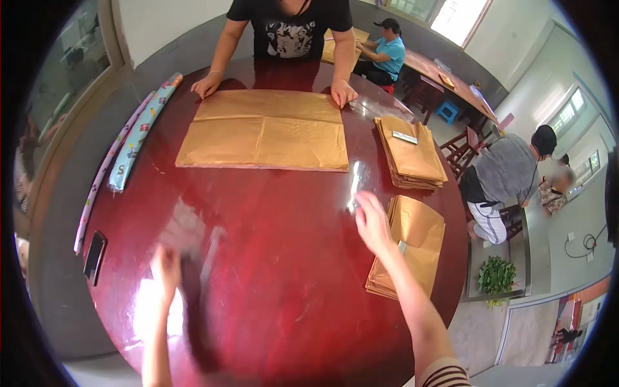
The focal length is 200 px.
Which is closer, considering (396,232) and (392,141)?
(396,232)

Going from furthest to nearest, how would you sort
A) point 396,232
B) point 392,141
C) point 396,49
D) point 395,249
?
1. point 396,49
2. point 392,141
3. point 396,232
4. point 395,249

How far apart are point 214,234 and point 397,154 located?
54.8 cm

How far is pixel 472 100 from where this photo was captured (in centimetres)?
193.2

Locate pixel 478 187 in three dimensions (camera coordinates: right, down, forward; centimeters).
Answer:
(95.1, -5.5, 89.5)

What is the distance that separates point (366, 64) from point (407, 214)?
225.6cm

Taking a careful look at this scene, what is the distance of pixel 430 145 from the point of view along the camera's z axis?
59.2 cm

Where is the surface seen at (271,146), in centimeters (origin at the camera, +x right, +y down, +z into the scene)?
(-13.0, -14.0, 53.3)

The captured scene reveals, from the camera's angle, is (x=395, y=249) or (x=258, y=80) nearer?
(x=395, y=249)

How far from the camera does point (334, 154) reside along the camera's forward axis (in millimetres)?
560

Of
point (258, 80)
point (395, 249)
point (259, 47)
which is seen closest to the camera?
point (395, 249)

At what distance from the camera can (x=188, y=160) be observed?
46.4 centimetres

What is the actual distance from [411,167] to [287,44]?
0.66 metres

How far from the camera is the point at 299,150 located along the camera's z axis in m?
0.54

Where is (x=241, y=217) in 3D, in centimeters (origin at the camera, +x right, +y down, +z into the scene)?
(-18.0, 5.0, 44.5)

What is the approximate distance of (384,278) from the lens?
41.5 centimetres

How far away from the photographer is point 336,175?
0.54 m

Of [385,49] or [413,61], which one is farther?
[413,61]

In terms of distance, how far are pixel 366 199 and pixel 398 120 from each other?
1.300 ft

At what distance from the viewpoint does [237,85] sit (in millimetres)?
722

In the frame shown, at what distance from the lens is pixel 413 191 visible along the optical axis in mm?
602

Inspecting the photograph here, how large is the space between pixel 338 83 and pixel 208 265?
0.72m

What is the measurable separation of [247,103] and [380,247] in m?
0.58
